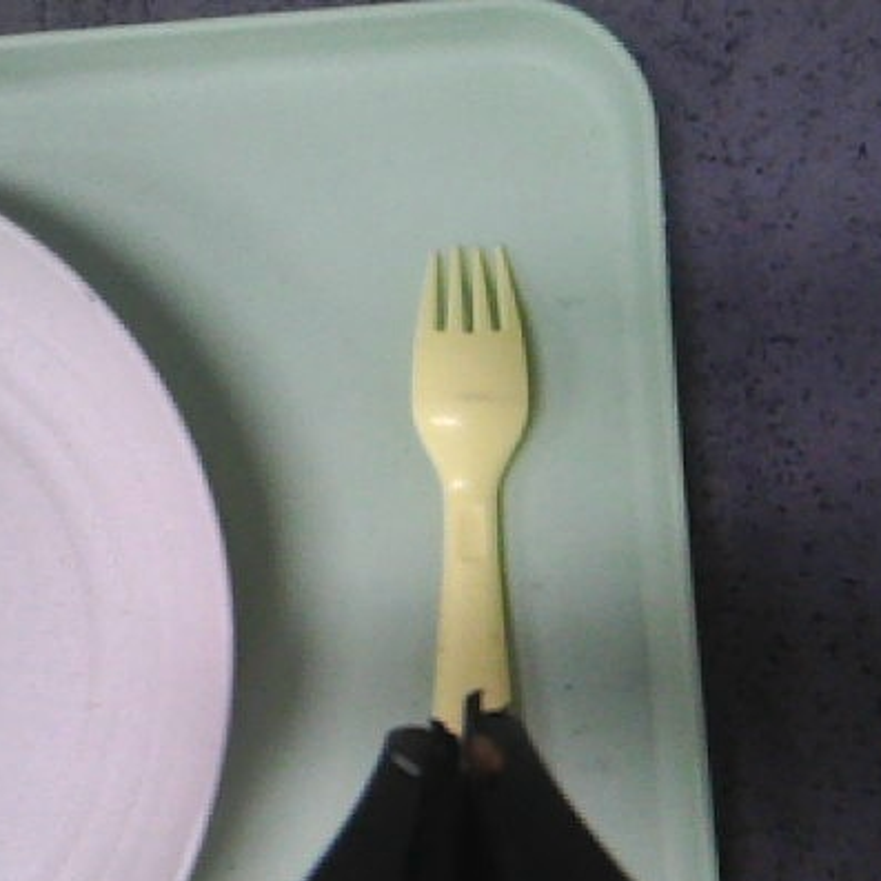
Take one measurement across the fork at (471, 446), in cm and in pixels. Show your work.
Physical size ≈ 10.1 cm
Edge pixels: (471, 249), (471, 695)
Apparent size = 695 - 249 = 446 px
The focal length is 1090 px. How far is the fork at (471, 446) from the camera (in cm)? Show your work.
Depth = focal length · physical size / apparent size = 1090 · 10.1 / 446 = 24.7 cm
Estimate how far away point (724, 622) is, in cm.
23.8
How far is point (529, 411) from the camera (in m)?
0.245
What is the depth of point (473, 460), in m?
0.240
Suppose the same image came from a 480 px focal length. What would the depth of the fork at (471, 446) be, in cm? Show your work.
Depth = focal length · physical size / apparent size = 480 · 10.1 / 446 = 10.9 cm
